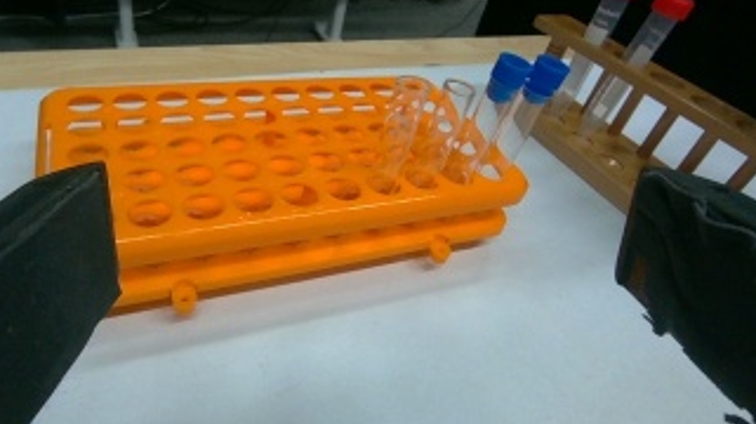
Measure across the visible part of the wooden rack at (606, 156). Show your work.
True size: about 9.3 cm
Edge pixels: (619, 208), (689, 83)
Size in the image = sqrt((689 - 619)^2 + (208 - 83)^2) = 143 px
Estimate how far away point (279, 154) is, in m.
0.262
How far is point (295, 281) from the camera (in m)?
0.261
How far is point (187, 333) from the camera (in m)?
0.228
